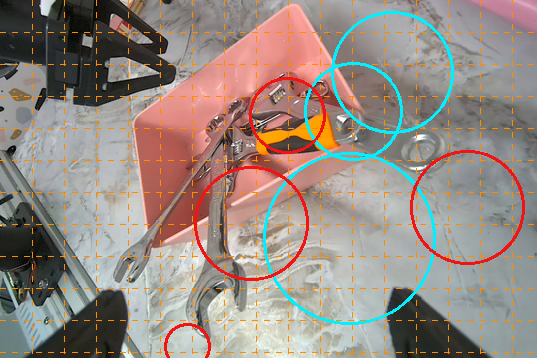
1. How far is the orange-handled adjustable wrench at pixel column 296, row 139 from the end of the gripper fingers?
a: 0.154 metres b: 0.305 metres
a
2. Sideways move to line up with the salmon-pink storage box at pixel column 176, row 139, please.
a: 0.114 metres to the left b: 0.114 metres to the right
a
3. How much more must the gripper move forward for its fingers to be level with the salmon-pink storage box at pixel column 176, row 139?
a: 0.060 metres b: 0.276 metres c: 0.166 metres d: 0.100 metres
b
